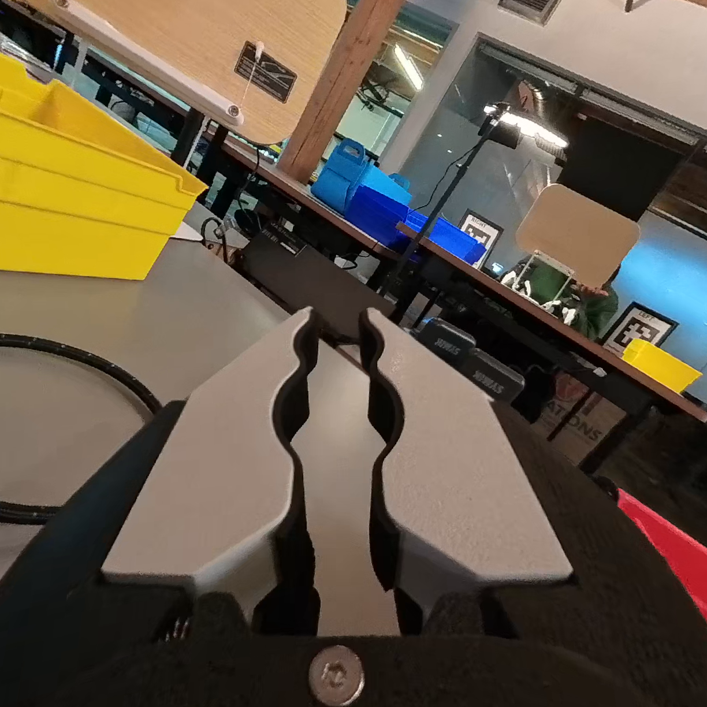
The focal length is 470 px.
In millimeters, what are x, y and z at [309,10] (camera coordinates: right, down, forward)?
(-55, -427, 576)

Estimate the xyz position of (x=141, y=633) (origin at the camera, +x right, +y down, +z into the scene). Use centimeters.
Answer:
(-2.6, 3.5, 5.7)

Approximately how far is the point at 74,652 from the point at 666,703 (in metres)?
0.07

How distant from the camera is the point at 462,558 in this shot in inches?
2.62

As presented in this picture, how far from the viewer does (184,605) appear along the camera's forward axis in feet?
0.20

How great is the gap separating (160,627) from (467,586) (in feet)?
0.13

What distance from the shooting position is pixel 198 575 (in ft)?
0.21

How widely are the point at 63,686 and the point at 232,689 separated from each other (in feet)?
0.07

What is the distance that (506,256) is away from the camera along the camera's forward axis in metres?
3.79

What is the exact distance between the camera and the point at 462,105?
3934 millimetres

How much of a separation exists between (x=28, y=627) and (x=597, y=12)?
4.54 m

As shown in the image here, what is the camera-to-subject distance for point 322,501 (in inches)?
11.19

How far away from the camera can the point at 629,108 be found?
11.307ft

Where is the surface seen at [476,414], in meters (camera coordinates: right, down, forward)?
(0.024, 0.012, 0.093)

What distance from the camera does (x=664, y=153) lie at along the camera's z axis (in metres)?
1.34

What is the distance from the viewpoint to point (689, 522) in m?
3.44
